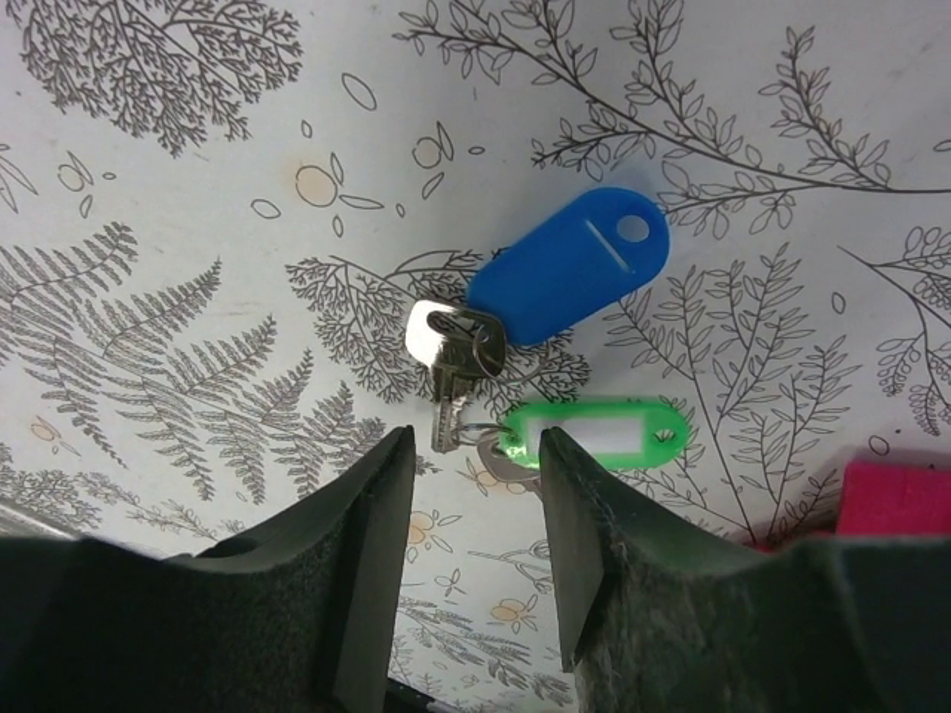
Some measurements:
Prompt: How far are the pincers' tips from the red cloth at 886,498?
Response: Something like 9.9 centimetres.

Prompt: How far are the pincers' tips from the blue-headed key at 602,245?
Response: Something like 6.0 centimetres.

